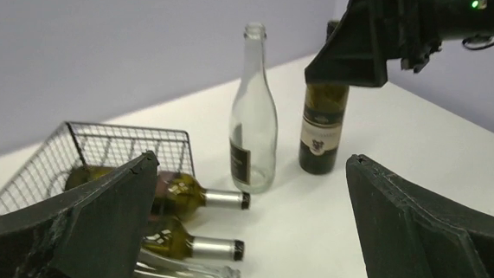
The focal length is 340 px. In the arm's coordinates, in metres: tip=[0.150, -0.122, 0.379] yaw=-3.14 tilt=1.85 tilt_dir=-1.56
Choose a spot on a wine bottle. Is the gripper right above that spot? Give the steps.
Wine bottle: at (168, 240)
Going straight down, the gripper lands: below the image
Offset right in the image ≈ -0.116 m
Offset up in the image ≈ 0.174 m
Image right, in the arm's axes = (cos(yaw), sin(yaw)) = (cos(-3.14), sin(-3.14)) = (-1.000, -0.002)
Image up, in the arm's axes = (-sin(yaw), cos(yaw)) = (0.002, -1.000)
Move = offset right * image right + offset up * image up = -0.116 * (-1.000, -0.002) + 0.174 * (0.002, -1.000) = (0.116, -0.174) m
Goal = tip + move = (0.150, -0.122) + (0.116, -0.174) = (0.266, -0.296) m
Length of the move = sqrt(0.116^2 + (-0.174)^2) = 0.209 m
Lined up (within 0.02 m)? 0.209 >= 0.02, so no
